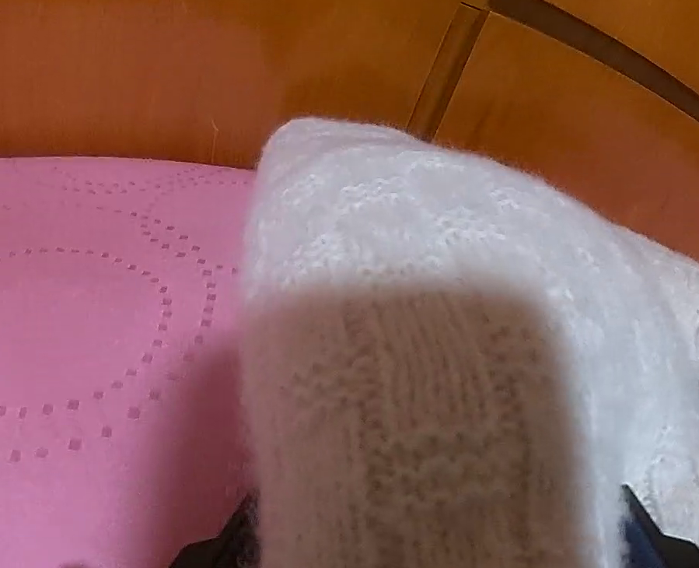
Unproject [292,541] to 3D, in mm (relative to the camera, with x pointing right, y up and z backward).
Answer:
(-12, -46, -78)

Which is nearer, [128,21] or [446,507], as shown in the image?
[446,507]

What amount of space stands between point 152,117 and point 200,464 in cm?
23.1

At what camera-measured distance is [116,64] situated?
253 mm

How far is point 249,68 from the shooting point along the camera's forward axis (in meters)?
0.271

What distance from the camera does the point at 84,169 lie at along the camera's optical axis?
0.914 feet

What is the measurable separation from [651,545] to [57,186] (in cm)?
32.5

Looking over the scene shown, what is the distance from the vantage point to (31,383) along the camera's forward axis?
146 millimetres

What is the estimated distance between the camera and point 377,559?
69mm

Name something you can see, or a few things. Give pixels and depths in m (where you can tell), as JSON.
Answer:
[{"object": "white knitted garment", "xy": [434, 257]}, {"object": "orange-brown wooden wardrobe", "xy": [277, 23], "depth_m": 0.256}, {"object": "pink bedspread", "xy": [6, 335]}]

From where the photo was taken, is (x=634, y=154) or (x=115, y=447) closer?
(x=115, y=447)

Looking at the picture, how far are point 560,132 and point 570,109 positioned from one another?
0.020m

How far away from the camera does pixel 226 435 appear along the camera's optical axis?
0.154 meters

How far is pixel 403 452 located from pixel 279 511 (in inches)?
1.08

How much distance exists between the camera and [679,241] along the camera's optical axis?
0.382m

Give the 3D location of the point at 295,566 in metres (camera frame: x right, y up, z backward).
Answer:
(-0.011, -0.050, -0.075)

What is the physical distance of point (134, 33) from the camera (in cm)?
24.4

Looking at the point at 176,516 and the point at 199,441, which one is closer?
the point at 176,516
